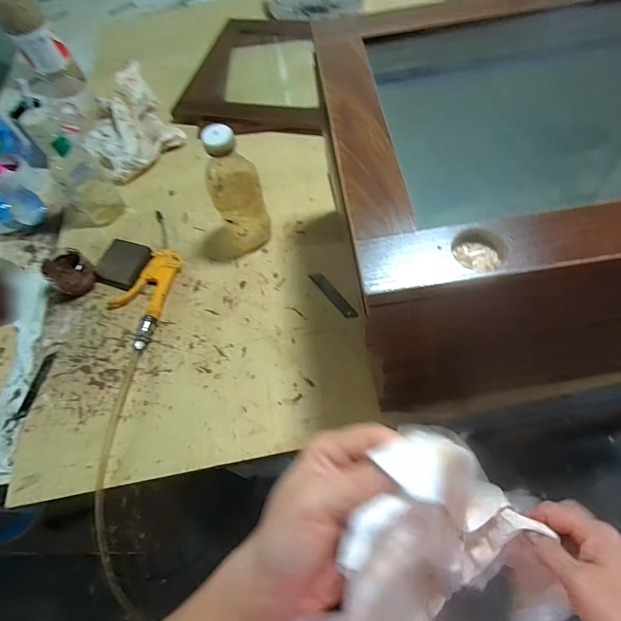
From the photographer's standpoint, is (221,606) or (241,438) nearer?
(221,606)

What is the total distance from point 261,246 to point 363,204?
397 millimetres

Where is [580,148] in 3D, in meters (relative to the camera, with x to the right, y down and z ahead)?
(0.212, -0.128, 0.319)

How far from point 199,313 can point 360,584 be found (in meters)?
0.472

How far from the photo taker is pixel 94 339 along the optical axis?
638 millimetres

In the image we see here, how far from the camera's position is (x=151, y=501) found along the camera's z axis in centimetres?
137.0

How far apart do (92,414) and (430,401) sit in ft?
1.481

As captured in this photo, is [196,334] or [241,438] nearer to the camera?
[241,438]

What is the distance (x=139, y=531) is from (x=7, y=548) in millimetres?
461

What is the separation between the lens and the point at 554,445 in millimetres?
1321

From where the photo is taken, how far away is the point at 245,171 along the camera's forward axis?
57.5 cm

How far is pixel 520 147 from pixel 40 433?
0.651 meters

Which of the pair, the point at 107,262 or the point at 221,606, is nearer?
the point at 221,606

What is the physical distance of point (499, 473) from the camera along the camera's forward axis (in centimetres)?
134.0

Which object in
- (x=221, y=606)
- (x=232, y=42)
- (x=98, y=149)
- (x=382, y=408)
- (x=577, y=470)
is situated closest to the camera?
(x=221, y=606)

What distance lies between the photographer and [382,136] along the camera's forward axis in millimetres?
338

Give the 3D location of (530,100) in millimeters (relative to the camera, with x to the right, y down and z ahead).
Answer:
(191, -181, 350)

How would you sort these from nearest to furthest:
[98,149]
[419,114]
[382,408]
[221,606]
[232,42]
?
1. [221,606]
2. [419,114]
3. [382,408]
4. [98,149]
5. [232,42]

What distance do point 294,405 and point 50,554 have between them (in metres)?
1.427

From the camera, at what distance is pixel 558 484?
1304 millimetres

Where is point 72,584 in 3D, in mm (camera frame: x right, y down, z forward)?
(-782, 903, 1468)

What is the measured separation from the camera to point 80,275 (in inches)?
25.67

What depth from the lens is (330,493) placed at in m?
0.238
